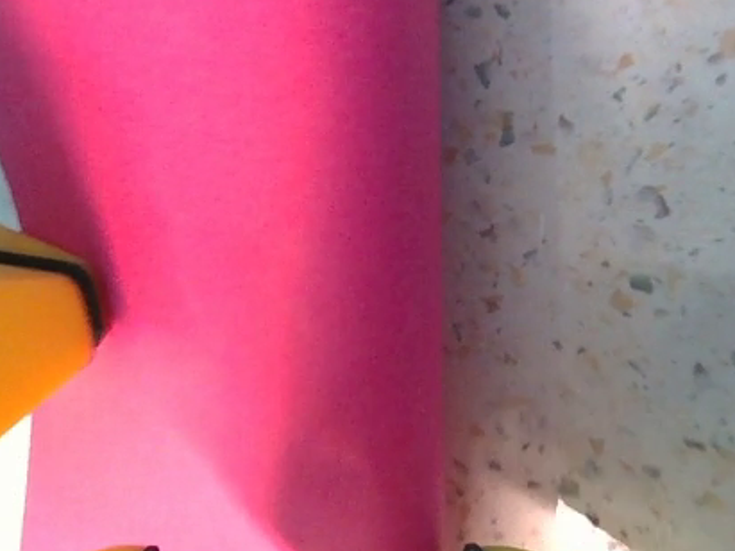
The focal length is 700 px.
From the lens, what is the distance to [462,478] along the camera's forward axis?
0.113 metres

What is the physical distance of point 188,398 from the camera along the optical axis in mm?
117

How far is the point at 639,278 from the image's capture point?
0.310 ft

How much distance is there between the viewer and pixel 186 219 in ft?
0.360

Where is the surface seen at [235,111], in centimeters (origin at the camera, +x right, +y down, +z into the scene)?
(-1.9, -2.3, 10.1)

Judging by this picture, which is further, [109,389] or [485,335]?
[109,389]

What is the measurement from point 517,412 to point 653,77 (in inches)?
1.93

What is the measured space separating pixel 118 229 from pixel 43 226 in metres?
0.025

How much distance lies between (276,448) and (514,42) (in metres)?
0.068

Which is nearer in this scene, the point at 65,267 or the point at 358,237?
the point at 358,237

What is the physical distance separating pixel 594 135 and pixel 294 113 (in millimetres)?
39

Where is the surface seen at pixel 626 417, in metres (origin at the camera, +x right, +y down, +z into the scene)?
(0.035, 0.020, 0.098)

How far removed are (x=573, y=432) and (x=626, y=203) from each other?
33 millimetres

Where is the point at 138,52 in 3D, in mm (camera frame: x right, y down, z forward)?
(-36, -35, 109)

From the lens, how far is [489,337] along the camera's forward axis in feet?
0.352

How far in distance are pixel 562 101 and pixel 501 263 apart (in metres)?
0.024

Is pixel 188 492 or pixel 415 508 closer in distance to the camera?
pixel 415 508

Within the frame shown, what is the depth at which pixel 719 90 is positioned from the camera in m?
0.087

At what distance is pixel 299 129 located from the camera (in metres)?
0.095

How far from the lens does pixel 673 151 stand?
90mm

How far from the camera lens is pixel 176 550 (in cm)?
12.6
